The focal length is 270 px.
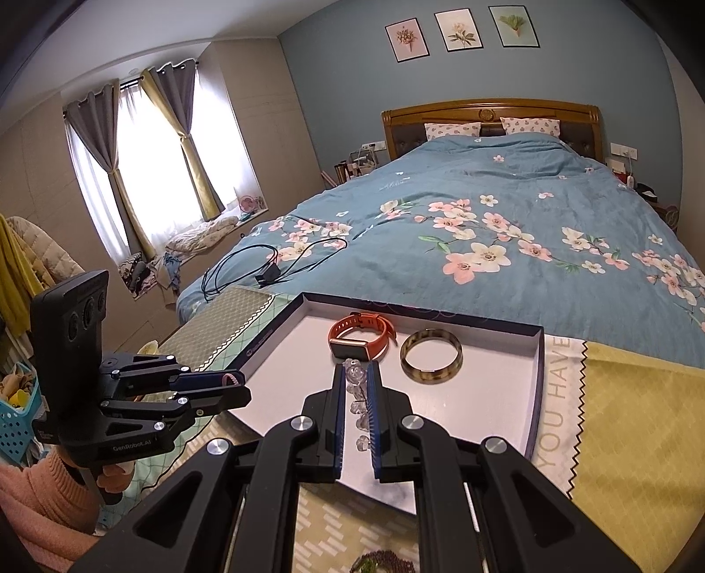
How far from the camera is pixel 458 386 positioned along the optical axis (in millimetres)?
225

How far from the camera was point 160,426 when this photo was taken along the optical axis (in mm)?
113

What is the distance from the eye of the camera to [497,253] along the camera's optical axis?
48.9cm

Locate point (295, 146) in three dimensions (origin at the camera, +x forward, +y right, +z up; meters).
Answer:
(2.423, -0.611, 1.651)

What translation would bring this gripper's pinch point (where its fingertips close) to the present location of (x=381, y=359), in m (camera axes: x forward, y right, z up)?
(0.147, 0.027, -0.019)

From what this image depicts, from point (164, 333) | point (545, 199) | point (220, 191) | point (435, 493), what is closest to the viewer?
point (435, 493)

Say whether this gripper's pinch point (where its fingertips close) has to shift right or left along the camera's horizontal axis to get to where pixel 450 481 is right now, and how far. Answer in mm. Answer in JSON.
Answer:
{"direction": "right", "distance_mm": 23}

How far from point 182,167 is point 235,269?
1972 mm

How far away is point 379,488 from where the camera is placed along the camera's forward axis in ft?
0.56

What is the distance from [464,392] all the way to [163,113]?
286.0cm

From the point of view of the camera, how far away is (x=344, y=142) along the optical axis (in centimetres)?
238.9

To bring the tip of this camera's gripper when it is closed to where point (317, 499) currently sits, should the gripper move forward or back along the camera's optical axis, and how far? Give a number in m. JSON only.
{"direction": "forward", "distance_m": 0.044}

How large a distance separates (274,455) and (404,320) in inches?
9.60

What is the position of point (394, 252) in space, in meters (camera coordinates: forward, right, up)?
(0.552, 0.083, 0.110)

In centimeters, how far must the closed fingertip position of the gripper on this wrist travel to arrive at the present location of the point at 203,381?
12.5

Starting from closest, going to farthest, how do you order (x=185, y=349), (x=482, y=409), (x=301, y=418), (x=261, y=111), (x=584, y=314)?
(x=301, y=418) < (x=482, y=409) < (x=584, y=314) < (x=185, y=349) < (x=261, y=111)

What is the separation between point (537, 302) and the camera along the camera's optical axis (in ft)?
1.20

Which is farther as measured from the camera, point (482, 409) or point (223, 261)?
point (223, 261)

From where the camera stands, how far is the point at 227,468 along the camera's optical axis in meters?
0.06

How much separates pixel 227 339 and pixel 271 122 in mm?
2616

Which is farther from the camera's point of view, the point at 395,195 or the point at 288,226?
the point at 288,226

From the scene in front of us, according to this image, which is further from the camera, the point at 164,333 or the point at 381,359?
the point at 164,333

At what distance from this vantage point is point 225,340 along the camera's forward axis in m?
0.38

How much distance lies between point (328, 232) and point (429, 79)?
1816 millimetres

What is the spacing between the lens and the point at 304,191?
266.5cm

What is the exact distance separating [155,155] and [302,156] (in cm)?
153.9

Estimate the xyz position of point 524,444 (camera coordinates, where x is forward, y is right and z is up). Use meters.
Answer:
(0.157, 0.130, -0.107)
